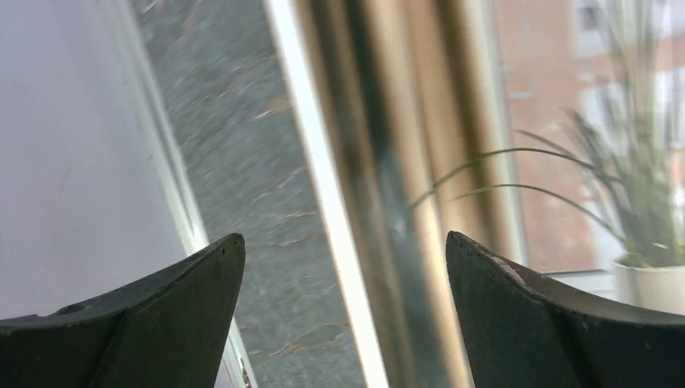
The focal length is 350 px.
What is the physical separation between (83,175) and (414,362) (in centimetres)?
31.7

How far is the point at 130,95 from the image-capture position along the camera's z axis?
304 millimetres

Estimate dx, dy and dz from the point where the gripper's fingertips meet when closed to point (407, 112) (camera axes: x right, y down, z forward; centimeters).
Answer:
(4.0, -7.1, 7.2)

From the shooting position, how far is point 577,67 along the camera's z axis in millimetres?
187

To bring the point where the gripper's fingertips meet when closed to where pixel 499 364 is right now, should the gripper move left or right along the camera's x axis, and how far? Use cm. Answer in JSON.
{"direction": "right", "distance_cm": 4.4}

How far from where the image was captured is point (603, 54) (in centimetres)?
18.2

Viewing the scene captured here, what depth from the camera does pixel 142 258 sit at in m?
0.34

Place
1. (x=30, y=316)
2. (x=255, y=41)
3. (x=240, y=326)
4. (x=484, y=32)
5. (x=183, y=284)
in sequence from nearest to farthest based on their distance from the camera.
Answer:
(x=30, y=316)
(x=183, y=284)
(x=484, y=32)
(x=255, y=41)
(x=240, y=326)

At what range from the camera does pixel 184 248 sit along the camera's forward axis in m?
0.38

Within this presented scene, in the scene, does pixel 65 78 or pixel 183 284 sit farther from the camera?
pixel 65 78

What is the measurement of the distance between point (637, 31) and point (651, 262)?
12.8 cm

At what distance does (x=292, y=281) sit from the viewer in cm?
29.0

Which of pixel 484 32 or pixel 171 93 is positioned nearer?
pixel 484 32

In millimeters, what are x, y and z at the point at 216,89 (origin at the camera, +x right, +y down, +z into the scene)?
(-100, -80, 264)

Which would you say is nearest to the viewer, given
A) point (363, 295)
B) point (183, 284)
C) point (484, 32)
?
point (183, 284)

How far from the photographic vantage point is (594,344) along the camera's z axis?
59mm

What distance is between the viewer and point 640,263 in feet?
0.67

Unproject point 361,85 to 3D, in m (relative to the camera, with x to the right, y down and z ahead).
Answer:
(0.009, -0.071, 0.226)

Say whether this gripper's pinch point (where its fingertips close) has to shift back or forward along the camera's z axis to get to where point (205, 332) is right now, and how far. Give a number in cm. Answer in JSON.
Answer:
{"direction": "back", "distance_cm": 4.4}

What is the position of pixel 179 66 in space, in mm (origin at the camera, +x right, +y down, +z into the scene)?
(-131, -100, 269)

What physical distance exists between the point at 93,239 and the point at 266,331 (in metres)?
0.17

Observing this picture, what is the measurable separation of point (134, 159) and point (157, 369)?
32.3 cm

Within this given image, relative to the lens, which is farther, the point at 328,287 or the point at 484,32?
the point at 328,287

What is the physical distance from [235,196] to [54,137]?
15.2 cm

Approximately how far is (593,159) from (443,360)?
0.17 meters

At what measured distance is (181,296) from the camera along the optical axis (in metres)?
0.09

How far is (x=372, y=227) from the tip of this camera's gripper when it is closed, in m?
0.10
